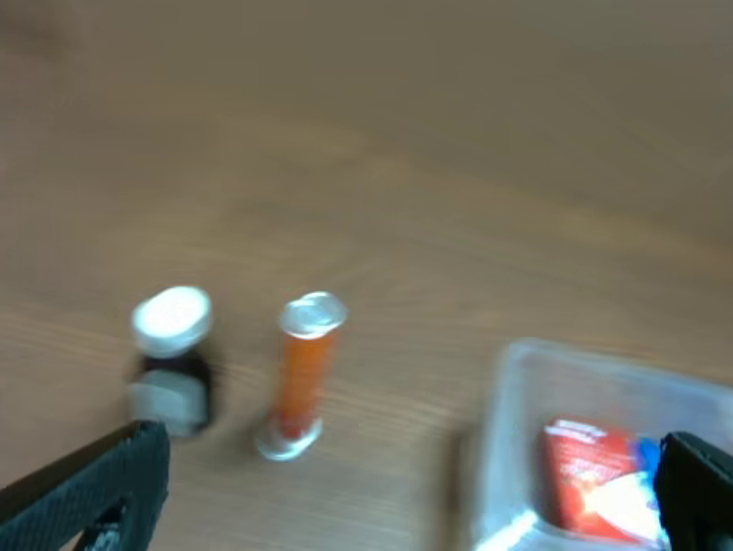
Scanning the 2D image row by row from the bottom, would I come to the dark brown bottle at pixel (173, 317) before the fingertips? No.
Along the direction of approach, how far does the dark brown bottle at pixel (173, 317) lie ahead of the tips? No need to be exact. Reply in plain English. It's 0.17 metres.
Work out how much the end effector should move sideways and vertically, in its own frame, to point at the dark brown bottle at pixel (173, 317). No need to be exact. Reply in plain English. It's 0.13 metres left and 0.08 metres down.
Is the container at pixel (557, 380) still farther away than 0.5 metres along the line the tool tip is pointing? no
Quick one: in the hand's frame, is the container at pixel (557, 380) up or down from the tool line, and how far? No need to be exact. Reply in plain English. Shift 0.16 metres down.
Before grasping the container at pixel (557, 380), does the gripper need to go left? no
